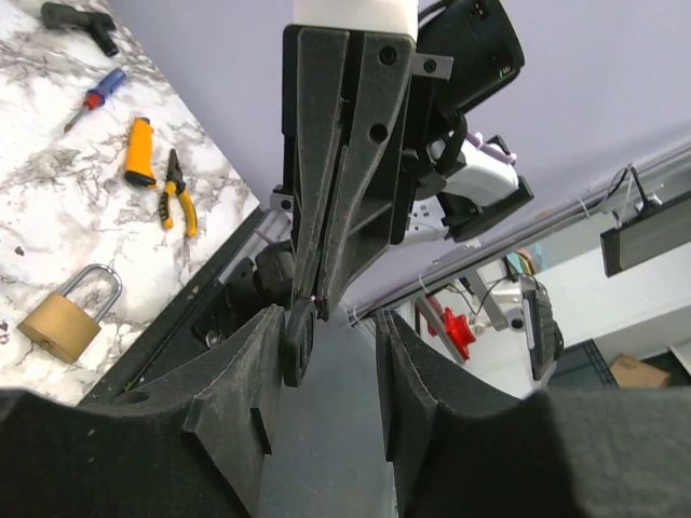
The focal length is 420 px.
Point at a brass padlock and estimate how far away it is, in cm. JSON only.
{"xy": [58, 324], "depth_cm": 38.6}
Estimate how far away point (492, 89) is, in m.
0.264
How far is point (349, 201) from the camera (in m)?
0.175
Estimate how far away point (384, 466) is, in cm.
78.9
